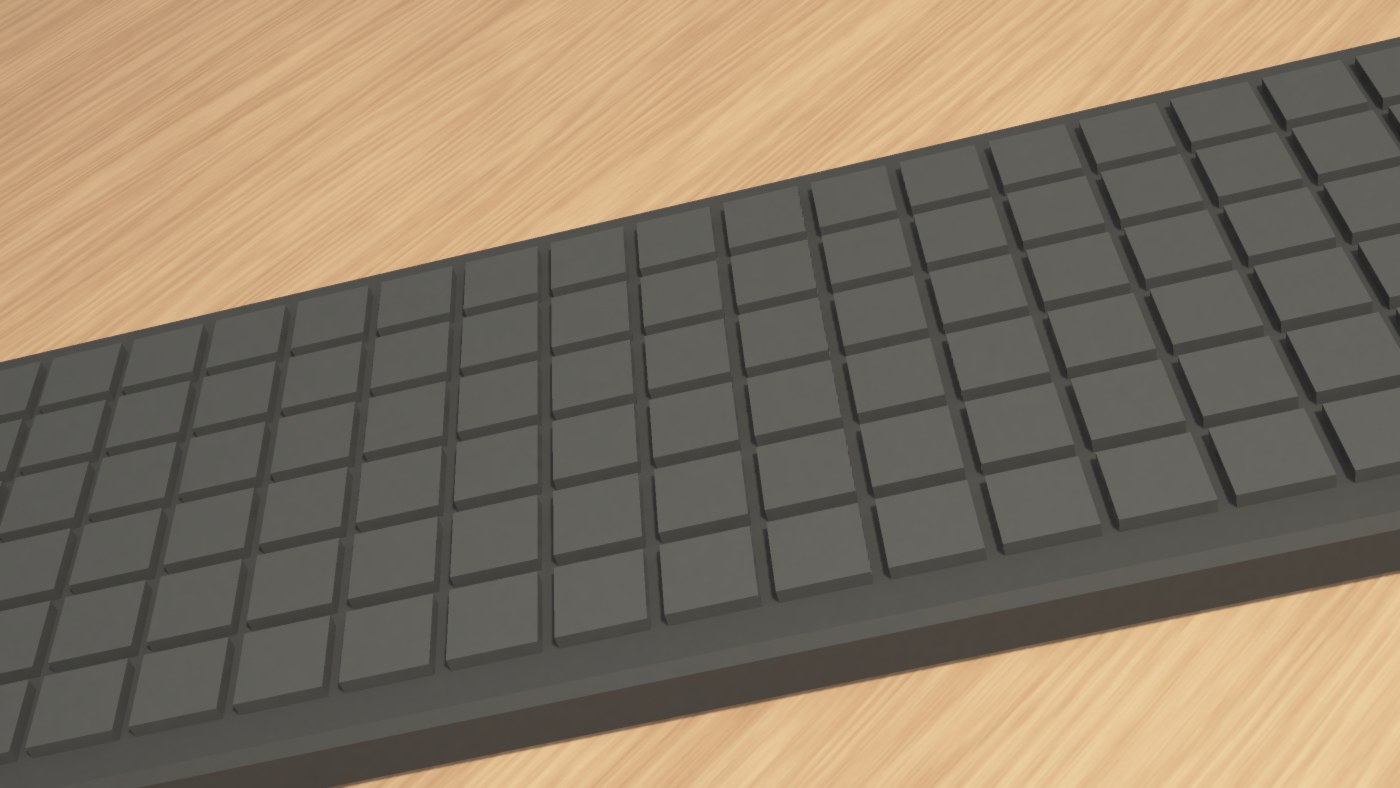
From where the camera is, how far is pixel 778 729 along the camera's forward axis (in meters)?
0.293

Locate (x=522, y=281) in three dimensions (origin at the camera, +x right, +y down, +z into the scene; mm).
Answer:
(-37, -24, 372)

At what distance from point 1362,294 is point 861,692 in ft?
0.372

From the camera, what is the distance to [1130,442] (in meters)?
0.302

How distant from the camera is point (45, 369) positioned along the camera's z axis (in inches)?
15.46

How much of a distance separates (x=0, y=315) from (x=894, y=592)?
260 mm

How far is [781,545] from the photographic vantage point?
11.81 inches

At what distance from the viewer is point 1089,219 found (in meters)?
0.344

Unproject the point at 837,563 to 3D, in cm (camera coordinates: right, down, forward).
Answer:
(2.3, 2.8, 29.4)

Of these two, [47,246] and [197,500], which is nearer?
[197,500]

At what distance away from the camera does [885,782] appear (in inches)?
11.06

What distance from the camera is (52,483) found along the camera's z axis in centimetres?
35.8

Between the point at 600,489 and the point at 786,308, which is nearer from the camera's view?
the point at 600,489

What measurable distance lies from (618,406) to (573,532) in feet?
0.114

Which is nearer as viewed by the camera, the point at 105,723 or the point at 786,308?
the point at 105,723

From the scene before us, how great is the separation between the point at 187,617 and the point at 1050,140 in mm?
195

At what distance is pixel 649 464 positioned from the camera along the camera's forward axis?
0.327 m
